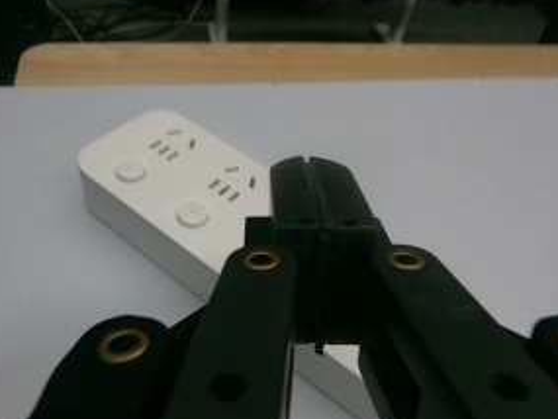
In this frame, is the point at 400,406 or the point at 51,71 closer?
the point at 400,406

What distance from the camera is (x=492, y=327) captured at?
0.061 meters

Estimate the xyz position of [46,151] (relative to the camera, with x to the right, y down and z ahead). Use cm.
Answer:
(-14.4, -3.6, 26.1)

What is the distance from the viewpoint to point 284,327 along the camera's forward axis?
0.200 feet

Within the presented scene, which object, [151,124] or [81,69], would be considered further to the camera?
[81,69]

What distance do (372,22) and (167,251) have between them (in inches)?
84.22

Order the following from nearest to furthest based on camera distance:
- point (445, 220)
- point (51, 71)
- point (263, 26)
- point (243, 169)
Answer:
point (243, 169), point (445, 220), point (51, 71), point (263, 26)

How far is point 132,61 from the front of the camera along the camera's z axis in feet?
1.244

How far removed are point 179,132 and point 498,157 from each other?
0.236 metres

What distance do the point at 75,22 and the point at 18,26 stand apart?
0.592 meters

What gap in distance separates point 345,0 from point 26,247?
2.317 meters

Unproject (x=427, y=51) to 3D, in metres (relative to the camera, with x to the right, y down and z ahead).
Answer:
(0.162, -0.171, 0.463)

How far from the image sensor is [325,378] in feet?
0.579

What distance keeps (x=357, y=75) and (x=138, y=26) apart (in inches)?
67.98

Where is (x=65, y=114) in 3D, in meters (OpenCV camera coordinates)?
(-0.146, -0.065, 0.288)

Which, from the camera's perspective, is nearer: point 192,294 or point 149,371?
point 149,371

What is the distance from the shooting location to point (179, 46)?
40.9cm

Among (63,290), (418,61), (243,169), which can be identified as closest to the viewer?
(63,290)

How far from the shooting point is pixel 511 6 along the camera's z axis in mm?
2488

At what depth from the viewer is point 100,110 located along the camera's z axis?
0.969ft

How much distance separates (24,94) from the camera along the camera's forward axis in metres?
0.296

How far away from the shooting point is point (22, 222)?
22.4 centimetres

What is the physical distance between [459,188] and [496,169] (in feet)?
0.147
